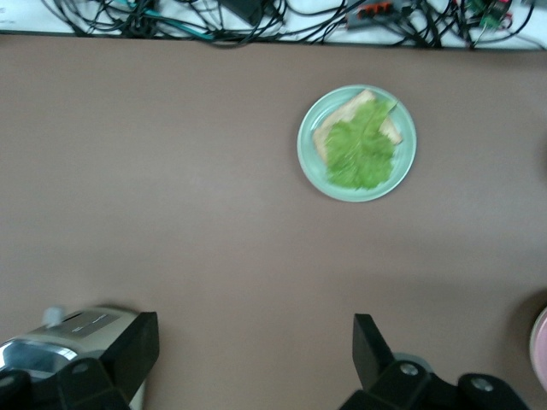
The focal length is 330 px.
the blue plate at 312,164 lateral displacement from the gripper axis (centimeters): right: 7.2
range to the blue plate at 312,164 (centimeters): 57.7
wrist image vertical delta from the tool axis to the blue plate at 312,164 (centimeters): up: 10.3
